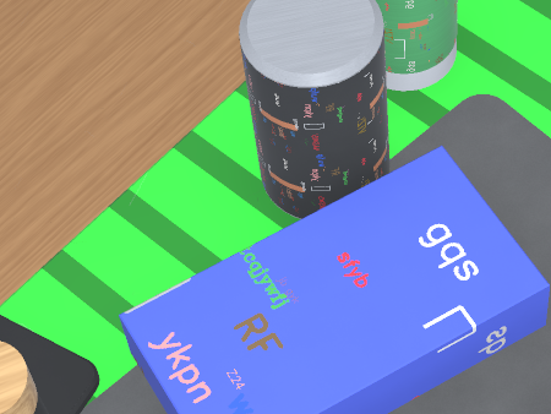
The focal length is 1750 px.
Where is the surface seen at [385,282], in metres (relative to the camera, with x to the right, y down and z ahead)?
(0.051, 0.035, 0.812)

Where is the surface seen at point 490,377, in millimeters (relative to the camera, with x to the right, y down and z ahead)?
(102, 81, 826)

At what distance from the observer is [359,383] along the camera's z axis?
0.79 m

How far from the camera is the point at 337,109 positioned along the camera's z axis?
79.7cm

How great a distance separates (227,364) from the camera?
79.6cm

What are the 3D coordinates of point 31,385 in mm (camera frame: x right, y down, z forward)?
(-82, 60, 589)

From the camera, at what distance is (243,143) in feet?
2.99

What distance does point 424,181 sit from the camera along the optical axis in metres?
0.84

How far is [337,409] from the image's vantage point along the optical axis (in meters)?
0.79

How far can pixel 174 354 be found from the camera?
80.1 centimetres

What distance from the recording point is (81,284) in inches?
34.32

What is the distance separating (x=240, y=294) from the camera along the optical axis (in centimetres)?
81.5

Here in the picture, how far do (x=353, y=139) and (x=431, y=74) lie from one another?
10.9 cm
